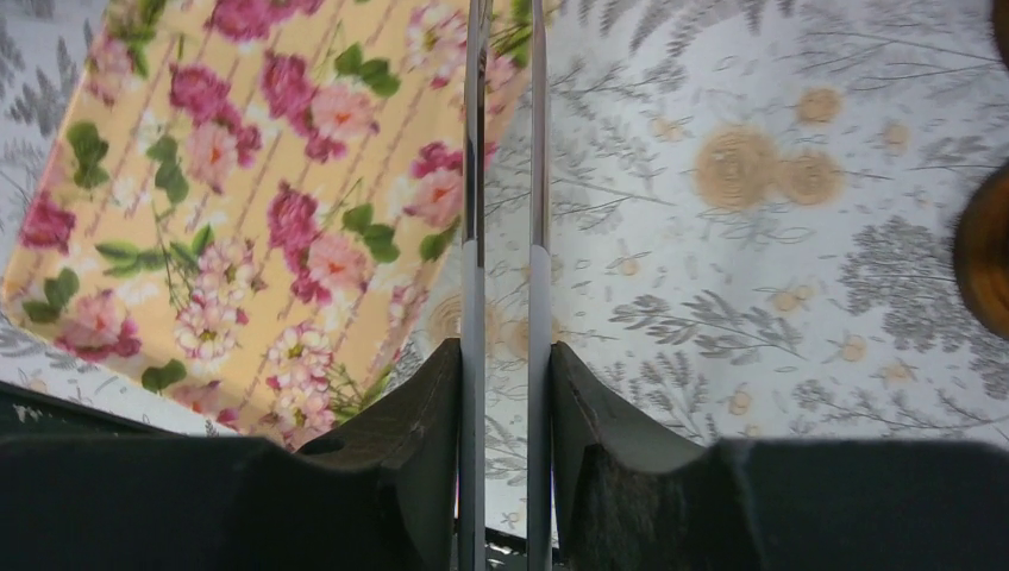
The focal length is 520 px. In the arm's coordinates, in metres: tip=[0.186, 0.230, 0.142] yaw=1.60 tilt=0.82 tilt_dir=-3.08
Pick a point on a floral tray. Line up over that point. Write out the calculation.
Floral tray: at (243, 219)
Going straight down, the gripper lands at: (518, 310)
Offset right in the picture ~ -0.151 m
Offset up in the picture ~ 0.051 m
Picture right, in the arm's axes = (cos(yaw), sin(yaw)) = (cos(1.60), sin(1.60)) = (-0.029, 1.000)
Picture up, in the arm's axes = (-sin(yaw), cos(yaw)) = (-1.000, -0.029)
Move = offset right * picture right + offset up * picture up = -0.151 * (-0.029, 1.000) + 0.051 * (-1.000, -0.029) = (-0.047, -0.152) m
Target = tip + move = (0.186, 0.230) + (-0.047, -0.152) = (0.139, 0.078) m
Length of the move = sqrt((-0.047)**2 + (-0.152)**2) = 0.159 m
Lined up to begin with (within 0.02 m)? 0.159 >= 0.02, so no
